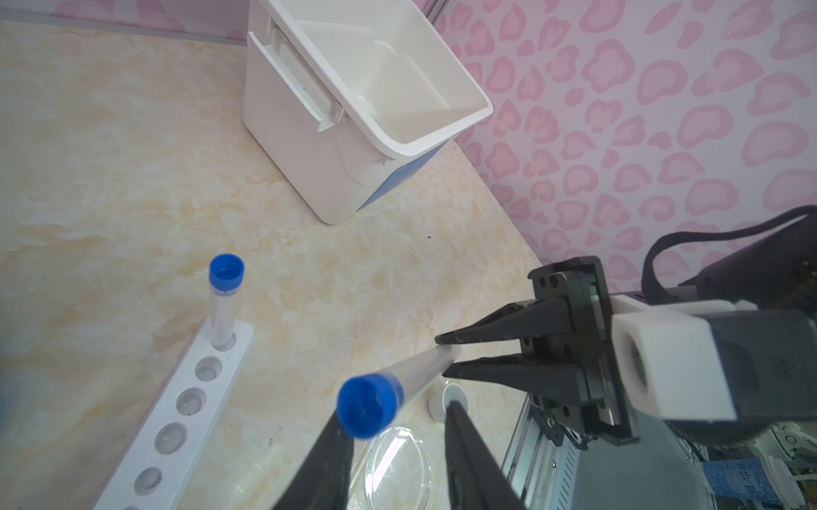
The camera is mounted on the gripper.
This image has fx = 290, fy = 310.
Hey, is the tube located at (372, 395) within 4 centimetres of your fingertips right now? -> yes
